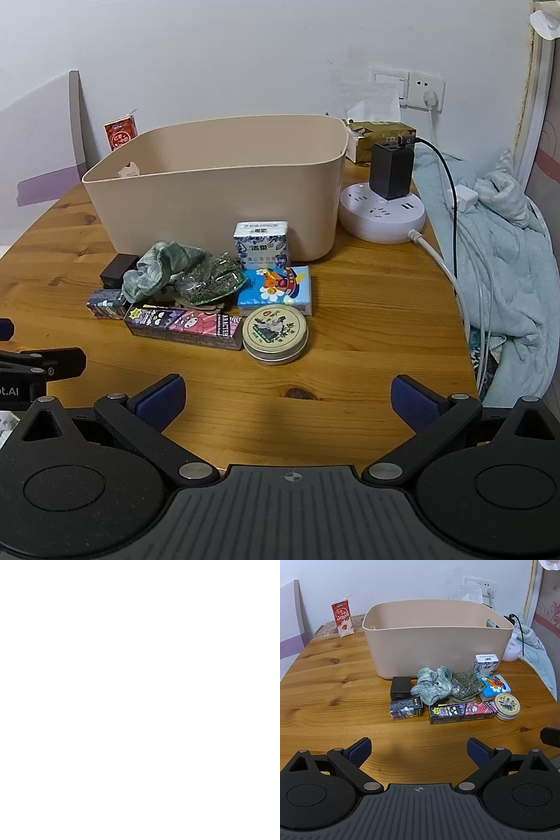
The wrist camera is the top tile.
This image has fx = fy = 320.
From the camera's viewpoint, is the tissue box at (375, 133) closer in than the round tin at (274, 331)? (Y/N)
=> N
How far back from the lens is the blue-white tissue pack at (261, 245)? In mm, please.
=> 298 mm
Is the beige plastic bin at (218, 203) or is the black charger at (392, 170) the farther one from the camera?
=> the black charger
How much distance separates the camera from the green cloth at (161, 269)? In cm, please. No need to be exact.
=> 28 cm
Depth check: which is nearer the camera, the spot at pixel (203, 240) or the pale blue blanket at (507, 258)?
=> the spot at pixel (203, 240)
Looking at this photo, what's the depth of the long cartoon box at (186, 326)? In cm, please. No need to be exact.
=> 27 cm
